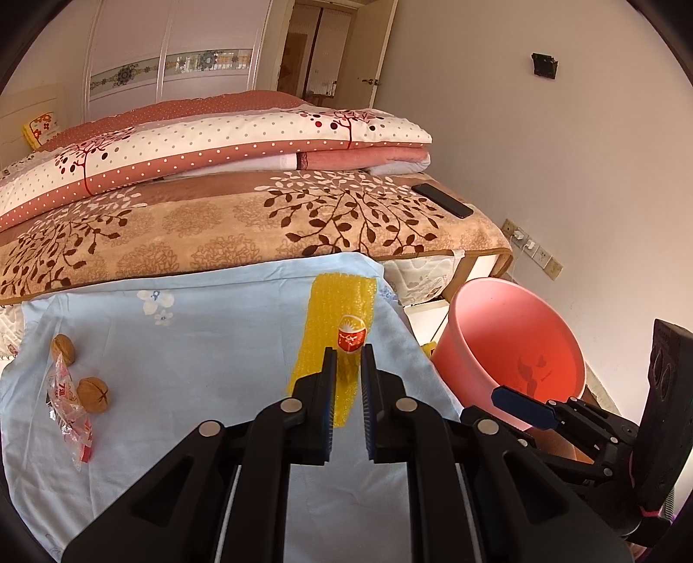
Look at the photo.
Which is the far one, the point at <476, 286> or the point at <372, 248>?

point at <372, 248>

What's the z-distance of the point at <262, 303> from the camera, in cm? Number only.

28.2

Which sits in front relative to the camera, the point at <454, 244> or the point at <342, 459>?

point at <342, 459>

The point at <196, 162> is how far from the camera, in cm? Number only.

43.7

